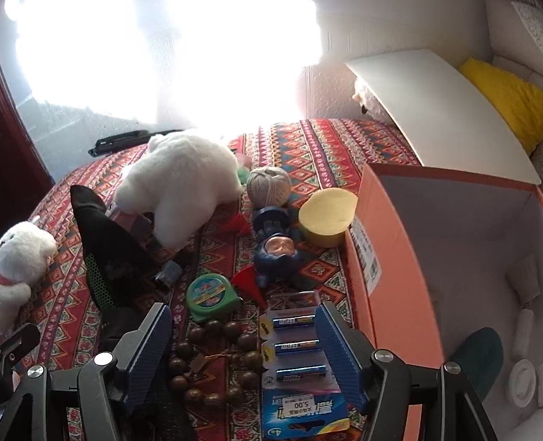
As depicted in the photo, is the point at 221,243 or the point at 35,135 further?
the point at 35,135

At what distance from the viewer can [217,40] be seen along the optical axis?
56.2 centimetres

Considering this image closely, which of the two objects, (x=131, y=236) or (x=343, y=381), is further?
(x=131, y=236)

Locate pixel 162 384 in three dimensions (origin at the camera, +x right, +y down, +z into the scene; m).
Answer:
(-0.106, 0.164, 0.200)

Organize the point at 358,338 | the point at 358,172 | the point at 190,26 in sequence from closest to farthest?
1. the point at 358,338
2. the point at 358,172
3. the point at 190,26

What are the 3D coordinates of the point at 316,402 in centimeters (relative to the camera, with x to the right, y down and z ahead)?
(5.0, 17.6, 20.2)

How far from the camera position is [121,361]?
62mm

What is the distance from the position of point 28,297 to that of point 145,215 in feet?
0.876

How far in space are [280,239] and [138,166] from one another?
0.223m

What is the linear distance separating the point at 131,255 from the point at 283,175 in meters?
0.248

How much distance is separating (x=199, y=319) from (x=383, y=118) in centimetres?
66.9

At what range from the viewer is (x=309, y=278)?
31.1 cm

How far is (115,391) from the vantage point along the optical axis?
5.3 cm

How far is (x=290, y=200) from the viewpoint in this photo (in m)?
0.415

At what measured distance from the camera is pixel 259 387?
0.715 ft

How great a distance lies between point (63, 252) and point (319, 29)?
32.14 inches

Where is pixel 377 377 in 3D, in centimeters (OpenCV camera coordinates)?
(3.6, 4.9, 6.6)

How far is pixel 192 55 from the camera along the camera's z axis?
583 mm

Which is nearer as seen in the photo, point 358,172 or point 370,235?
point 370,235

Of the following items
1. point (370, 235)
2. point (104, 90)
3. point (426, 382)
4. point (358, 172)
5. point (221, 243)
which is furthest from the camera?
point (104, 90)

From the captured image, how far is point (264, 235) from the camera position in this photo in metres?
0.331

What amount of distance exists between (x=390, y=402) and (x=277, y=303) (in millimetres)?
243

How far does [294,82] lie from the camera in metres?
0.667
